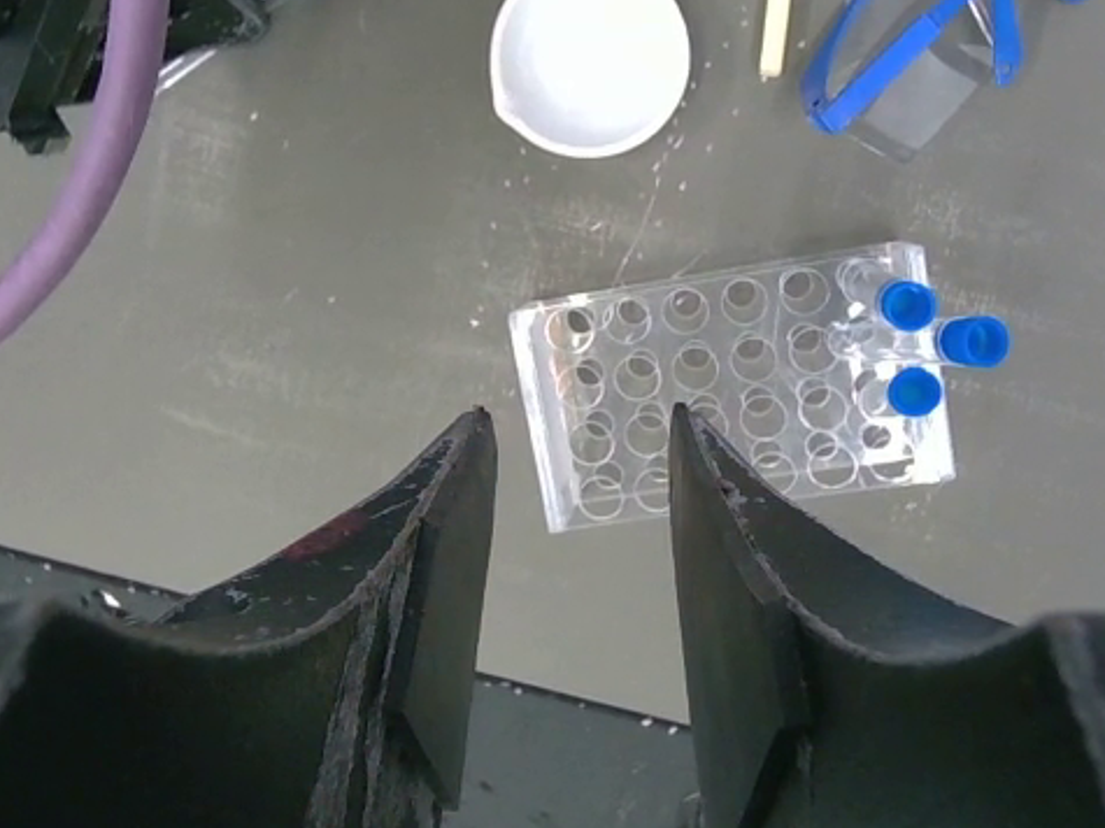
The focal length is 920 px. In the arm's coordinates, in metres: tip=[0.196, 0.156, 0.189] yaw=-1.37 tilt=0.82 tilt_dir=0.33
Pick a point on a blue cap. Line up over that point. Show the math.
Blue cap: pixel (973, 343)
Spot straight below the gripper: (656, 334)
Gap right in the image: about 0.086 m
Gap up in the image: about 0.007 m
Image right, in the arm's axes = (cos(yaw), sin(yaw)) = (cos(-1.37), sin(-1.37)) = (0.199, -0.980)
Image up, in the arm's axes = (-sin(yaw), cos(yaw)) = (0.980, 0.199)
Move = gap right * image right + gap up * image up = 0.086 * (0.199, -0.980) + 0.007 * (0.980, 0.199) = (0.024, -0.083) m
Goal = tip + move = (0.196, 0.156) + (0.024, -0.083) = (0.220, 0.073) m
Distance to move = sqrt(0.024^2 + (-0.083)^2) = 0.086 m
Lined up to begin with (within 0.02 m)? 0.086 >= 0.02, so no
